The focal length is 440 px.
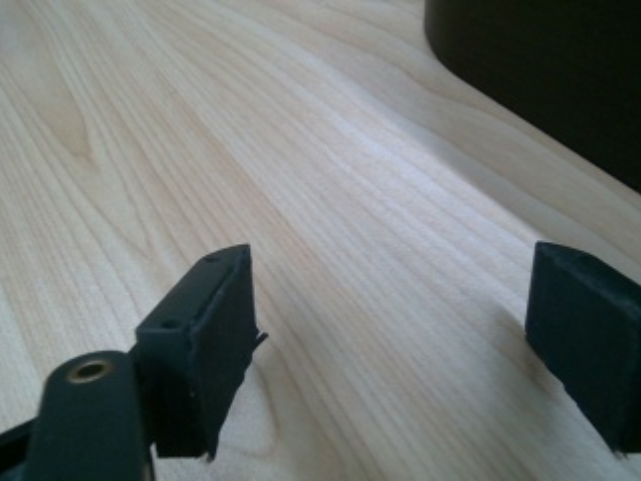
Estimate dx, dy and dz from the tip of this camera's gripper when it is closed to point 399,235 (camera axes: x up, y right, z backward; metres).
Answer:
(0.010, 0.005, -0.012)

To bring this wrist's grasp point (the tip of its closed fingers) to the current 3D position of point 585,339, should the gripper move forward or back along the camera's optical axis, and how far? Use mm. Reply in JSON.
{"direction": "back", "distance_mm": 41}

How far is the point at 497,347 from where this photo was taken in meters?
0.103

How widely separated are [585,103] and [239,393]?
0.395 ft

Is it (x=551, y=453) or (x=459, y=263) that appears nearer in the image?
(x=551, y=453)

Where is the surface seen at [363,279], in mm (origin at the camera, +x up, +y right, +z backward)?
(-11, 12, -118)

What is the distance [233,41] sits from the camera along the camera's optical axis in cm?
18.0

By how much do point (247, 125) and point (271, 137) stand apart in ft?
0.037

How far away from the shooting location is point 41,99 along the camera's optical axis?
176 mm

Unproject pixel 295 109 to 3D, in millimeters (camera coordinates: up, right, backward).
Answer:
(46, -9, -155)

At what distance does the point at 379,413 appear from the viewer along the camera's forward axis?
0.100 m

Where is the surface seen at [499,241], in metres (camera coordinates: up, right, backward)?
(0.000, 0.050, -0.118)

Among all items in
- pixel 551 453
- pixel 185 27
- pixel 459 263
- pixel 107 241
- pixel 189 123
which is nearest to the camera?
pixel 551 453

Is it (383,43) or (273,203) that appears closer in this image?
(273,203)

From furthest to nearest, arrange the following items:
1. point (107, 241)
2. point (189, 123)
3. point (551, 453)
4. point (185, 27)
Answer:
1. point (185, 27)
2. point (189, 123)
3. point (107, 241)
4. point (551, 453)

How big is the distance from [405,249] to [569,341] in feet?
0.172

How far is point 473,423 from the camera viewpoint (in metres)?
0.095

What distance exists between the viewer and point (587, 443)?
90 millimetres

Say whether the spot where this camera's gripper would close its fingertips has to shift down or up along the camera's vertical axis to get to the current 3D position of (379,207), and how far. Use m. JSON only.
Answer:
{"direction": "up", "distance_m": 0.018}

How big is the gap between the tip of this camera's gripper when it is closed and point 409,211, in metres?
0.025

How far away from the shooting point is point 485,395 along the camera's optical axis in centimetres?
9.8

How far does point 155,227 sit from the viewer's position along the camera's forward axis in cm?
13.6

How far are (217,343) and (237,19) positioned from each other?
0.528ft

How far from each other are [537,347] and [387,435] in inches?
1.59

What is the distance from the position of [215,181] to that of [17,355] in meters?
0.071

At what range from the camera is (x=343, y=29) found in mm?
176

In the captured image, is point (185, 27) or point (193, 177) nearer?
point (193, 177)
